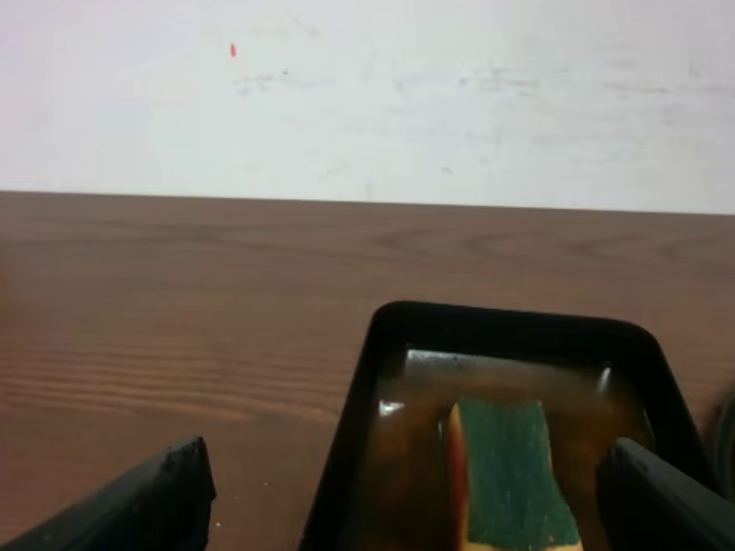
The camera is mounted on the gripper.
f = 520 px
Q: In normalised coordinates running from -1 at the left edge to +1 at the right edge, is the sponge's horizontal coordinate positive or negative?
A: Positive
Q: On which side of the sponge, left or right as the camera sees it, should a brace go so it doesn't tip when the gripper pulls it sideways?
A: Left
